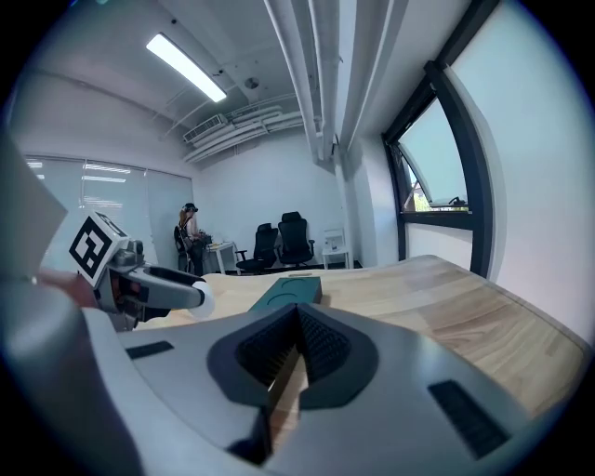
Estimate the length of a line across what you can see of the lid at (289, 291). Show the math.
Actual size ~ 17.0 cm
Edge pixels: (263, 295), (321, 287)
Size in pixels = sqrt((321 - 263)**2 + (295 - 287)**2) = 59 px
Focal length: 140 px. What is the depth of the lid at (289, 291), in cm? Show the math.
Distance from the camera = focal length * actual size / size in pixels = 140 * 17.0 / 59 = 40.3 cm
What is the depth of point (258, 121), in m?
1.987
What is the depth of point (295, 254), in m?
2.328
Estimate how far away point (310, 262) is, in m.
2.663
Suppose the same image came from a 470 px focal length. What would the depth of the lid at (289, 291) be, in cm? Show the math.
Distance from the camera = focal length * actual size / size in pixels = 470 * 17.0 / 59 = 135.4 cm
